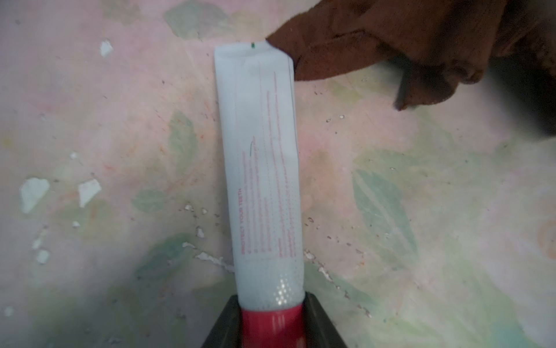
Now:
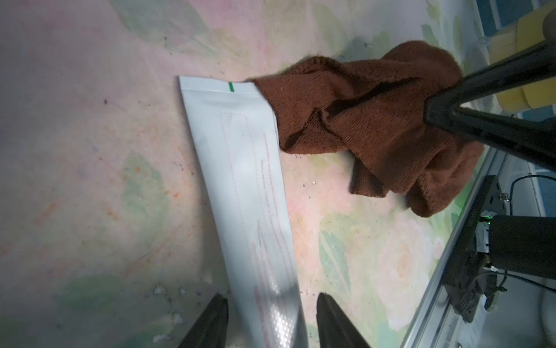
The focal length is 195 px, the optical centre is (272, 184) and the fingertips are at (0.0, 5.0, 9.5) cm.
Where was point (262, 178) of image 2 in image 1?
[267, 106]
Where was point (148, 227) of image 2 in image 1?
[182, 159]
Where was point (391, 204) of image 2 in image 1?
[500, 134]
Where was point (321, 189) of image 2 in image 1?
[353, 123]
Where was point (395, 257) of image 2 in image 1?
[528, 221]
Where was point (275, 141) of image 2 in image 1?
[287, 77]
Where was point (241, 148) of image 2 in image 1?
[250, 83]
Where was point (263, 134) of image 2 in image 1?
[273, 72]
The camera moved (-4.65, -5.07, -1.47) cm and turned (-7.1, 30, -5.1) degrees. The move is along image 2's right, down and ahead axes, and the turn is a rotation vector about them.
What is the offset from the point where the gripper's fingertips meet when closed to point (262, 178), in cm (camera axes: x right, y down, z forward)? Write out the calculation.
Same point in image 1: (267, 106)
Lens distortion: small
Without the rotation = (267, 106) rotated by (7.1, -30, 5.1) degrees = (159, 54)
Parallax in y = 54 - 178 = -124 px
Pixels from centre = 54 - 184 = -130 px
Depth = (focal length × move down - pixels from centre × move ahead) / parallax = (195 × (-5.07) - (-130) × (-1.47)) / (-124) = (-988.65 - 191.1) / (-124) = -1179.75 / (-124) = 9.5 cm
Right of the camera = (x - centre x) × depth / focal length = (262 - 272) × 9.5 / 195 = -0.5 cm
Down from the camera = (y - centre y) × depth / focal length = (178 - 184) × 9.5 / 195 = -0.3 cm
Offset = (right, down, depth) - fingertips = (-0.5, -0.3, 9.5) - (0.0, 5.0, 9.5) = (-0.5, -5.3, 0.0) cm
Between the fingers? no
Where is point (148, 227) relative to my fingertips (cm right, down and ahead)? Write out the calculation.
Same point in image 1: (182, 159)
Lens distortion: small
Without the rotation = (182, 159) rotated by (7.1, -30, 5.1) degrees = (-6, 91)
Parallax in x = -6 - 148 = -154 px
Pixels from centre = -6 - 272 = -278 px
Depth = (focal length × move right - pixels from centre × move ahead) / parallax = (195 × (-4.65) - (-278) × (-1.47)) / (-154) = (-906.75 - 408.66) / (-154) = -1315.41 / (-154) = 8.5 cm
Right of the camera ≈ -5.4 cm
Down from the camera ≈ 1.7 cm
Offset = (right, down, depth) - fingertips = (-5.4, 1.7, 8.5) - (0.0, 5.0, 9.5) = (-5.4, -3.3, -1.0) cm
Between the fingers? no
